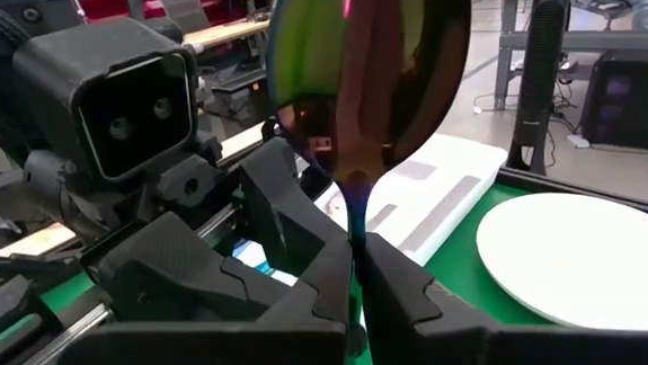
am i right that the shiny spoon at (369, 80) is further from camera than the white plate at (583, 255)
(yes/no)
no
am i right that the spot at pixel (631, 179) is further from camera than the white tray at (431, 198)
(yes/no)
yes
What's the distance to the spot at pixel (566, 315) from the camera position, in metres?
0.313 m
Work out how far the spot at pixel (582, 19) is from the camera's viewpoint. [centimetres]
275.0 cm
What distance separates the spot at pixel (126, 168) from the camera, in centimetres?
14.1 cm
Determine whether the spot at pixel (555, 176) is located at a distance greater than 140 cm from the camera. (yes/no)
yes
